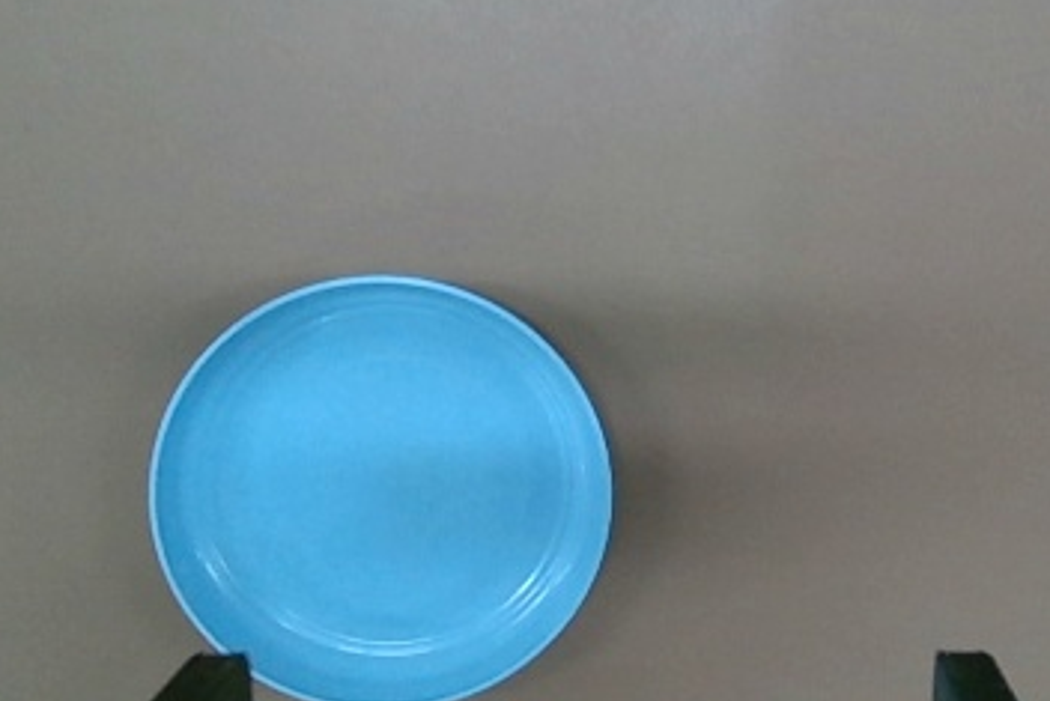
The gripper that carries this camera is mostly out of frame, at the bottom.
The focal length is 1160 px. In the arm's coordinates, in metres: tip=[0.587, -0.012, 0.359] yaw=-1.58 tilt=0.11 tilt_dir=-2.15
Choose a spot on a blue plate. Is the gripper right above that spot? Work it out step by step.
Blue plate: at (383, 481)
Going straight down, the gripper lands at: (570, 261)
Gap right in the picture ≈ -0.088 m
Gap up in the picture ≈ -0.097 m
Picture right, in the arm's axes = (cos(yaw), sin(yaw)) = (cos(-1.58), sin(-1.58)) = (-0.009, -1.000)
Picture up, in the arm's axes = (-sin(yaw), cos(yaw)) = (1.000, -0.009)
Move = gap right × picture right + gap up × picture up = -0.088 × (-0.009, -1.000) + (-0.097) × (1.000, -0.009) = (-0.096, 0.089) m
Target = tip + move = (0.587, -0.012) + (-0.096, 0.089) = (0.491, 0.077) m
Length of the move = √((-0.096)² + 0.089²) = 0.131 m
Lined up (within 0.02 m)? 0.131 ≥ 0.02, so no
